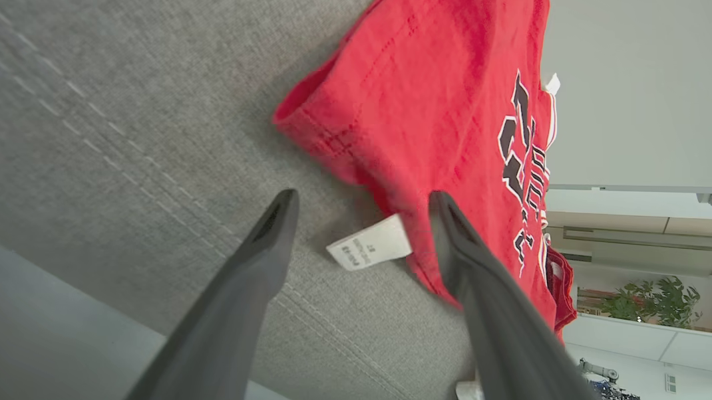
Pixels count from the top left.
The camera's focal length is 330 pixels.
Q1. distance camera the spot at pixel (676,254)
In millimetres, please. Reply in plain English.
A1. From where the picture was taken, the spot at pixel (676,254) is about 2867 mm away.

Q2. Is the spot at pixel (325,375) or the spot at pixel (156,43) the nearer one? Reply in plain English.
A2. Measured from the camera, the closer of the spot at pixel (325,375) and the spot at pixel (156,43) is the spot at pixel (156,43).

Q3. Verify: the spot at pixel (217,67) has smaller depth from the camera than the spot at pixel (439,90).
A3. Yes.

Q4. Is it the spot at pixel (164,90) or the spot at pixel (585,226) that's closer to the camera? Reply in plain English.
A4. Comparing how far the spot at pixel (164,90) and the spot at pixel (585,226) are from the camera, the nearer is the spot at pixel (164,90).

